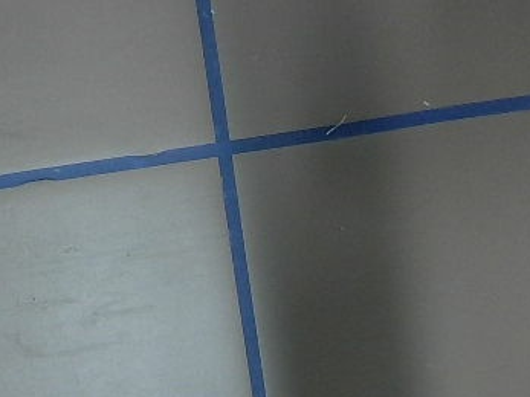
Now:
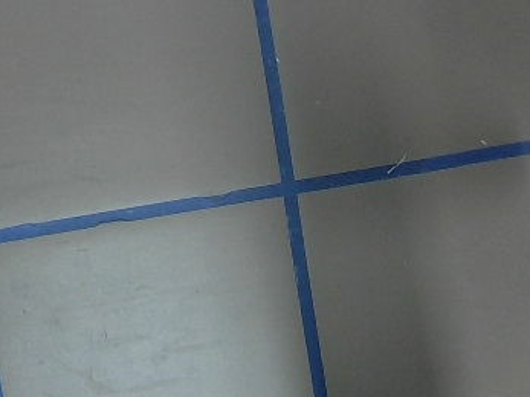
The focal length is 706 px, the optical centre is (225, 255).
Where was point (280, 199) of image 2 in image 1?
[215, 159]
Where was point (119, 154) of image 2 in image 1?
[46, 110]
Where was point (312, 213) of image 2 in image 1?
[247, 174]
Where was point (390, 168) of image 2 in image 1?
[329, 130]
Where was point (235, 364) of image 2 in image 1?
[168, 329]
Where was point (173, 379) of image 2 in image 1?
[103, 344]
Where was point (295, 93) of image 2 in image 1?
[231, 48]
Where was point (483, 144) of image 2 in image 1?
[426, 106]
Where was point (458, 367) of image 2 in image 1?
[395, 335]
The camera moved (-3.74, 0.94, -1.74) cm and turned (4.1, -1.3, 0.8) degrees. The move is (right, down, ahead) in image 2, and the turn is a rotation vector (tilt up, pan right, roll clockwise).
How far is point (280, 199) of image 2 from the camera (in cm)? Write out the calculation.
Match in image 1: (215, 159)
Lens distortion: small
Without the rotation = (215, 159) rotated by (-4.1, 1.3, -0.8) degrees = (230, 210)
Parallax in x = 230 - 280 = -50 px
Pixels from centre = 230 - 225 = 5 px
Depth = (focal length · move right - pixels from centre · move ahead) / parallax = (706 · (-3.74) - 5 · (-1.74)) / (-50) = (-2640.44 - (-8.7)) / (-50) = -2631.74 / (-50) = 52.6 cm
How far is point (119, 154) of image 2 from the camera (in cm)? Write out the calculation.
Match in image 1: (46, 110)
Lens distortion: small
Without the rotation = (46, 110) rotated by (-4.1, 1.3, -0.8) degrees = (63, 165)
Parallax in x = 63 - 119 = -56 px
Pixels from centre = 63 - 225 = -162 px
Depth = (focal length · move right - pixels from centre · move ahead) / parallax = (706 · (-3.74) - (-162) · (-1.74)) / (-56) = (-2640.44 - 281.88) / (-56) = -2922.32 / (-56) = 52.2 cm
